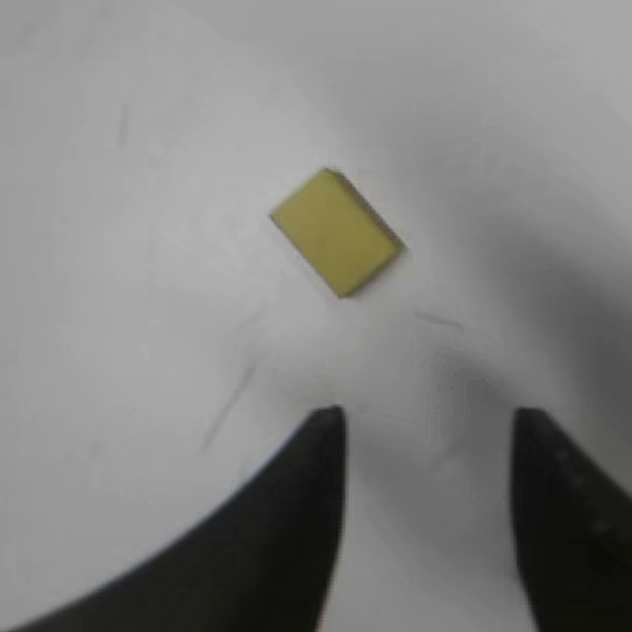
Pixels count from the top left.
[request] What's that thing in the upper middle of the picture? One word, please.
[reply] Block
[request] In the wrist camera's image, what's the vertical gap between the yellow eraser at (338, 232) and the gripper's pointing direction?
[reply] To line the gripper up with the yellow eraser at (338, 232) in its own frame, it must move 0.7 inches up.
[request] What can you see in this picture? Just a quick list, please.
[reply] yellow block, pale scuffed surface, two dark gripper fingers
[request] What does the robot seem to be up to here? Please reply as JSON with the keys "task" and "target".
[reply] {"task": "approaching an object, probably to pick it up", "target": "yellow block"}
